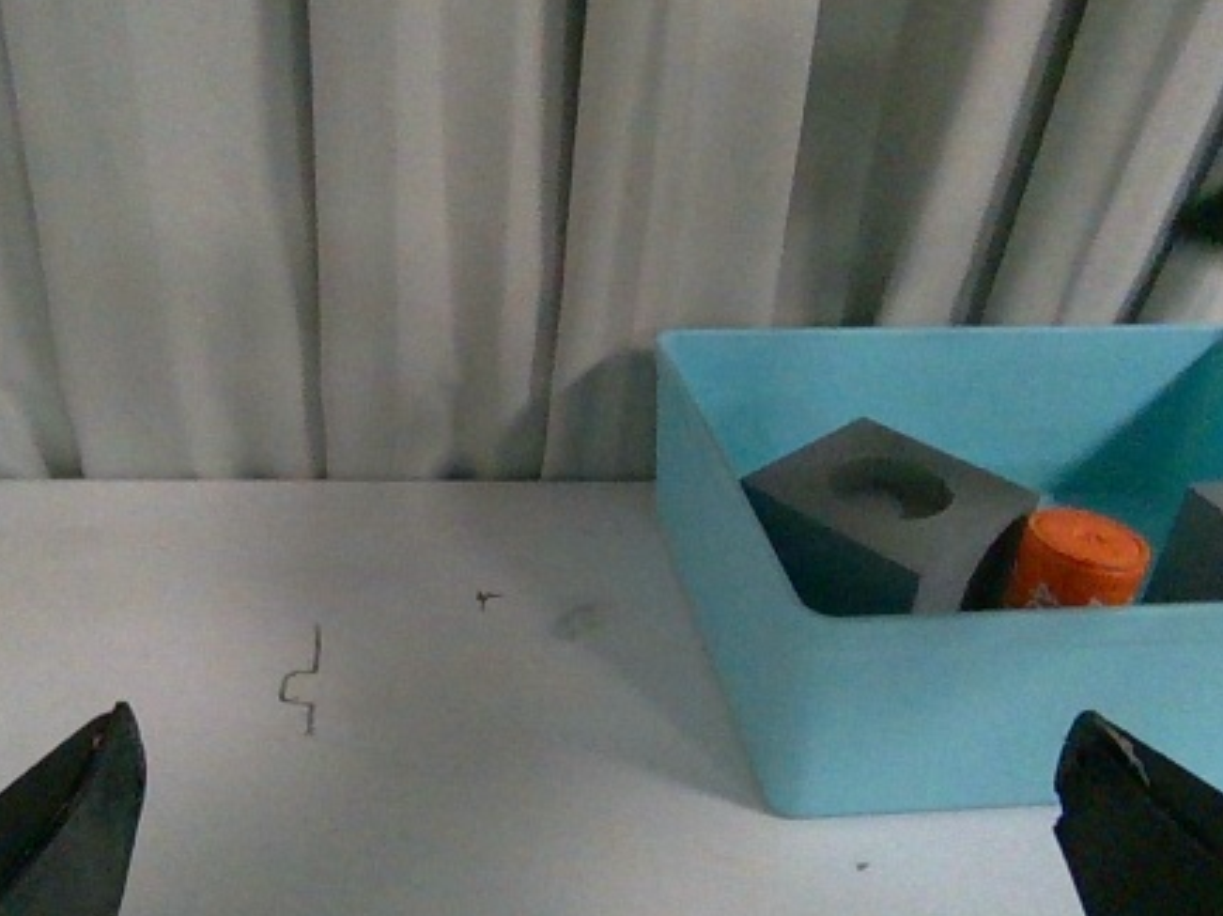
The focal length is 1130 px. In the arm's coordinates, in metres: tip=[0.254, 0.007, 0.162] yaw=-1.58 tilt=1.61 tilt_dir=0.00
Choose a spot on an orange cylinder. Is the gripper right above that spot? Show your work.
Orange cylinder: at (1080, 556)
Spot straight below the gripper: below the image
Offset right in the image ≈ 0.235 m
Offset up in the image ≈ 0.296 m
Image right, in the arm's axes = (cos(yaw), sin(yaw)) = (cos(-1.58), sin(-1.58)) = (-0.009, -1.000)
Image up, in the arm's axes = (-sin(yaw), cos(yaw)) = (1.000, -0.009)
Move = offset right × image right + offset up × image up = 0.235 × (-0.009, -1.000) + 0.296 × (1.000, -0.009) = (0.294, -0.238) m
Goal = tip + move = (0.254, 0.007) + (0.294, -0.238) = (0.548, -0.231) m
Length of the move = √(0.294² + (-0.238)²) = 0.378 m
Lined up (within 0.02 m)? 0.378 ≥ 0.02, so no
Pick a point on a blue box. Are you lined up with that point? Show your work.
Blue box: at (866, 711)
Spot straight below the gripper: below the image
Offset right in the image ≈ 0.135 m
Offset up in the image ≈ 0.230 m
Image right, in the arm's axes = (cos(yaw), sin(yaw)) = (cos(-1.58), sin(-1.58)) = (-0.009, -1.000)
Image up, in the arm's axes = (-sin(yaw), cos(yaw)) = (1.000, -0.009)
Move = offset right × image right + offset up × image up = 0.135 × (-0.009, -1.000) + 0.230 × (1.000, -0.009) = (0.229, -0.137) m
Goal = tip + move = (0.254, 0.007) + (0.229, -0.137) = (0.483, -0.130) m
Length of the move = √(0.229² + (-0.137)²) = 0.267 m
Lined up (within 0.02 m)? 0.267 ≥ 0.02, so no
